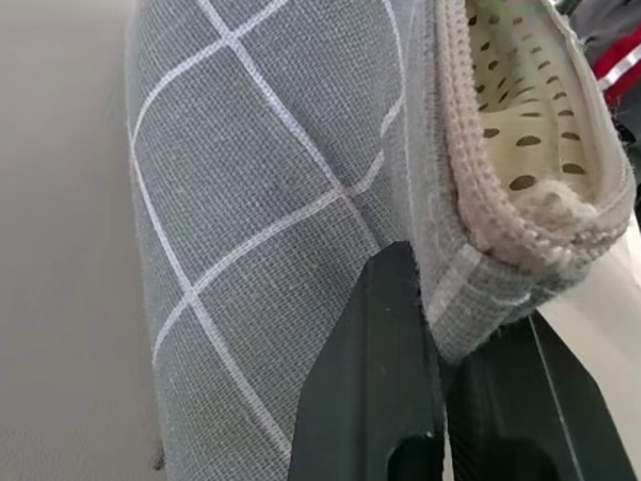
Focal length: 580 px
| viewer distance to the soft pouch at column 271, row 156 | 11.0 centimeters |
| the surface at column 220, row 19 z distance from camera | 12.3 centimeters |
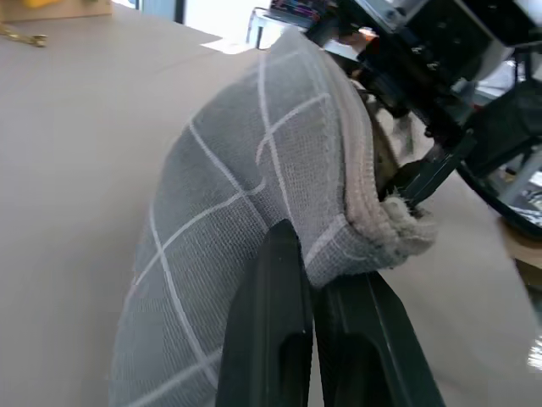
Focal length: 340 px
| viewer distance to the grey plaid pouch at column 254, row 220 | 9.6 centimeters |
| the surface at column 366, row 218 z distance from camera | 6.2 centimeters |
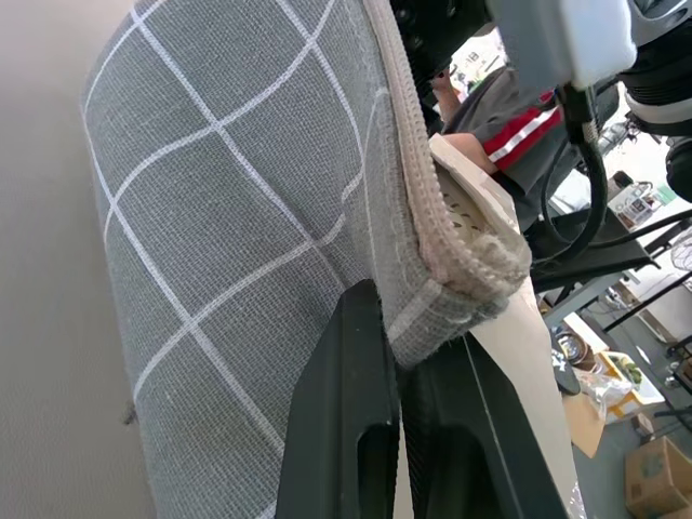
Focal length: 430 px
| viewer distance to the grey plaid pouch at column 239, row 216 | 10.6 centimeters |
| the surface at column 329, row 276 z distance from camera | 10.1 centimeters |
